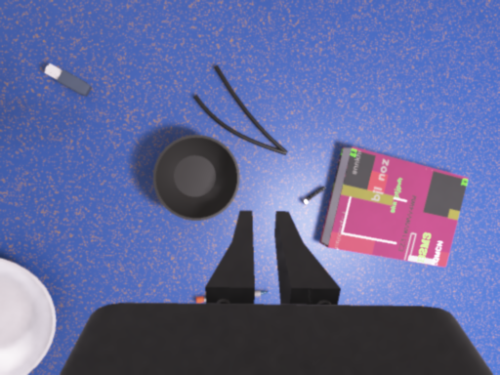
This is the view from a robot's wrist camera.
From the fingertips, how would one move along the gripper's axes to arrive at the plug @ column 68, row 80? [millimetres] -> left 206mm, up 37mm and forward 223mm
how far do I still have to push forward to be even with the book @ column 393, row 208
[millimetres] -> approximately 250mm
Q: how far are the fingertips from the bolt @ column 312, row 195? [millimetres] -> approximately 287mm
how far should the hand go to the side and up or down to be in front of the point at column 80, row 60
[millimetres] -> left 199mm and up 56mm
Along the approach direction, how far must the gripper still advance to reach the bowl @ column 196, row 178? [millimetres] -> approximately 223mm
